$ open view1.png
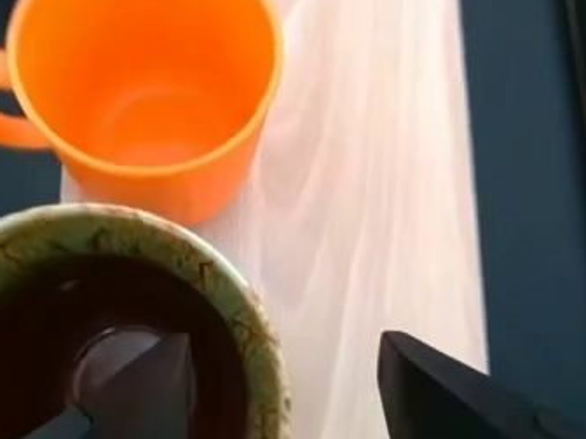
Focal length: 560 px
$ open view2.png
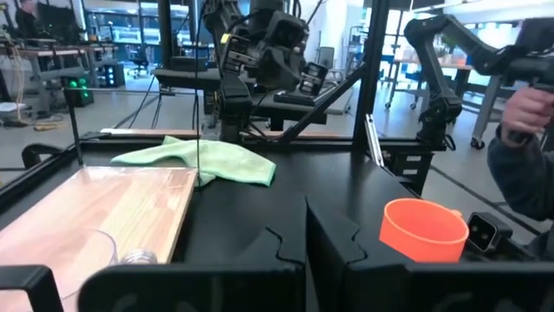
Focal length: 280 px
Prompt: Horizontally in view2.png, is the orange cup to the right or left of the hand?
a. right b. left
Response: a.

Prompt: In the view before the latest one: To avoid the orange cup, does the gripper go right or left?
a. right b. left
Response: a.

